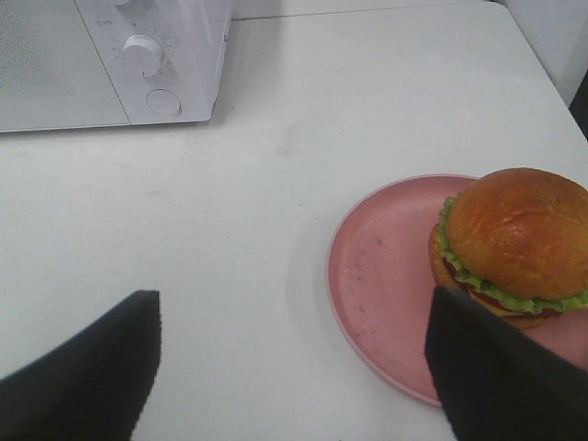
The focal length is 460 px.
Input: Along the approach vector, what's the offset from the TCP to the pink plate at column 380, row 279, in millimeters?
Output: 239 millimeters in the pointing direction.
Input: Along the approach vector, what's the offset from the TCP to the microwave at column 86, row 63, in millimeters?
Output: 393 millimeters in the pointing direction.
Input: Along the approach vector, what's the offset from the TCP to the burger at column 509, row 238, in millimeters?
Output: 176 millimeters in the pointing direction.
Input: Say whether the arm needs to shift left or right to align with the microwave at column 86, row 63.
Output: That's left.
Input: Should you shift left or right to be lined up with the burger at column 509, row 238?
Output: Easy: right.
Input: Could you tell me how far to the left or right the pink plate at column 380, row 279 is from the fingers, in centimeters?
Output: Approximately 7.9 centimeters right.
